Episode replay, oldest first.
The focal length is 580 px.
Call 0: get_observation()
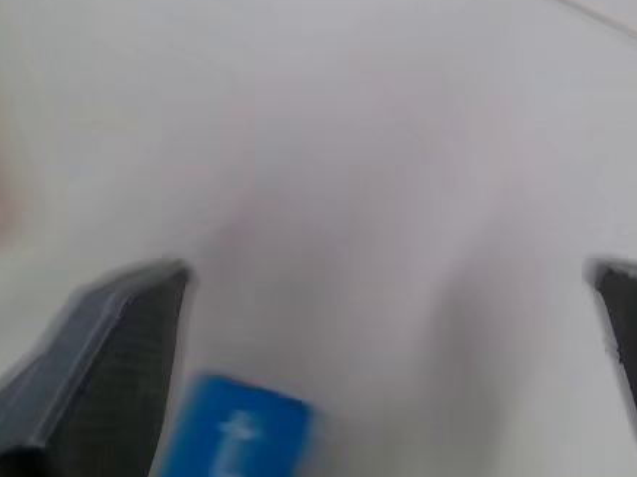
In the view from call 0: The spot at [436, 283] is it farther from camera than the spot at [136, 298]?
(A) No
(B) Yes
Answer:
(B) Yes
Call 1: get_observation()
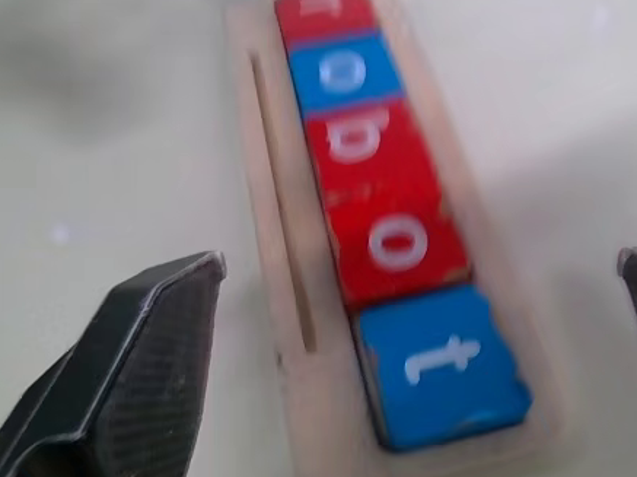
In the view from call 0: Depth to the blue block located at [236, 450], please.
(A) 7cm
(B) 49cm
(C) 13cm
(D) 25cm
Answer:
(C) 13cm
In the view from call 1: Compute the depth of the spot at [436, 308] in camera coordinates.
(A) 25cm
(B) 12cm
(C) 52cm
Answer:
(B) 12cm
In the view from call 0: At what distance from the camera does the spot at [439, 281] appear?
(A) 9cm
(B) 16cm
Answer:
(B) 16cm
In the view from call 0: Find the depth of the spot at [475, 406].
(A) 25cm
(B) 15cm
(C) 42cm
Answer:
(B) 15cm
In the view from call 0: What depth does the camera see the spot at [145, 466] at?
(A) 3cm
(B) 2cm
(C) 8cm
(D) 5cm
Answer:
(C) 8cm
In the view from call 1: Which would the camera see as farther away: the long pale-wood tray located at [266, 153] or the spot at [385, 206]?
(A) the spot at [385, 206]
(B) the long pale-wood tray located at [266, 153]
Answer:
(B) the long pale-wood tray located at [266, 153]
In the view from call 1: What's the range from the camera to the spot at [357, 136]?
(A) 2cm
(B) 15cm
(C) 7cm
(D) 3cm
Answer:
(B) 15cm
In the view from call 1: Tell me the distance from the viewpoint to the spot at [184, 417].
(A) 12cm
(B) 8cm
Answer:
(B) 8cm
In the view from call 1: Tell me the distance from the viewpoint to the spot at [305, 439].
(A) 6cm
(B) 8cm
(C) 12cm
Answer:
(C) 12cm
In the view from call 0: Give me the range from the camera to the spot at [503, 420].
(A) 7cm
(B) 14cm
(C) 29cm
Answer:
(B) 14cm
